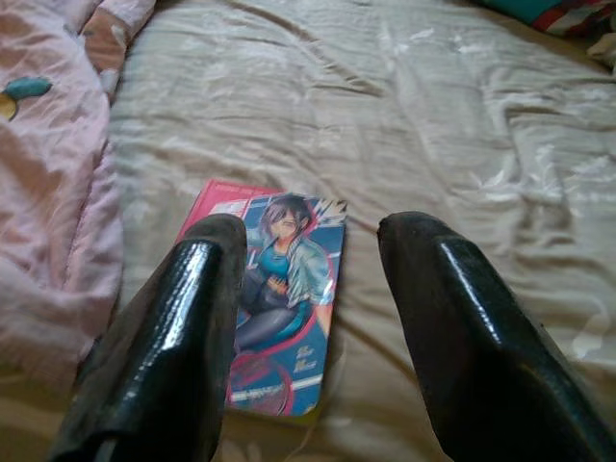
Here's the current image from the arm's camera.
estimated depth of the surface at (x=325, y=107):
21.1 inches
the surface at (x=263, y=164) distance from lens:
17.3 inches
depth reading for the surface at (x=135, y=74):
20.9 inches
